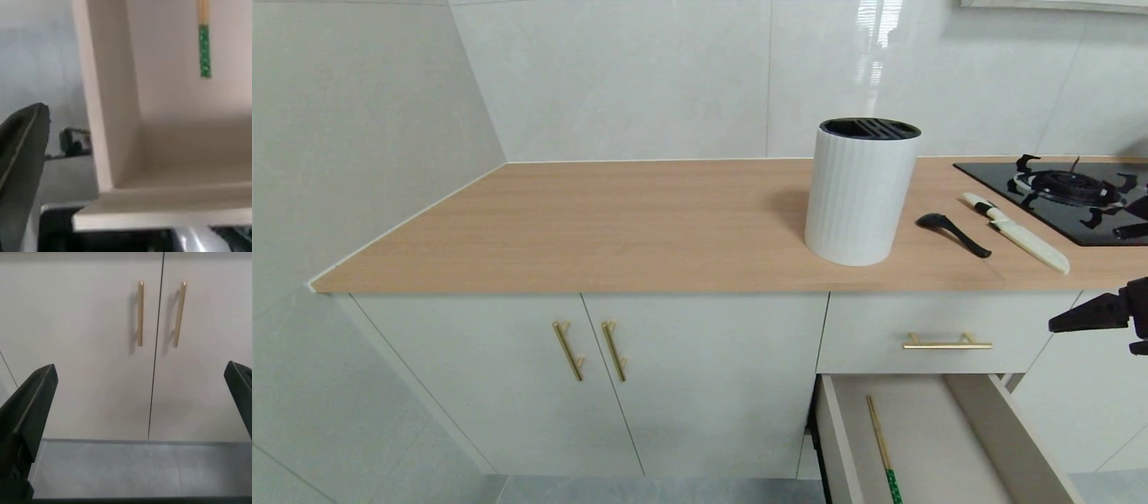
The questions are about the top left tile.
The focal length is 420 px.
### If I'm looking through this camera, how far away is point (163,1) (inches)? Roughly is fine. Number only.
22

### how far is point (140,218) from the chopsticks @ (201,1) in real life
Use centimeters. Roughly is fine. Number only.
29

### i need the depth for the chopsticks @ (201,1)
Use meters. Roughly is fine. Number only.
0.54

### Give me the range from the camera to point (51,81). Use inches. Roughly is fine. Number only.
39

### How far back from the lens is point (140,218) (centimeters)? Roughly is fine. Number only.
43

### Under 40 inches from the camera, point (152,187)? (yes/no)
yes

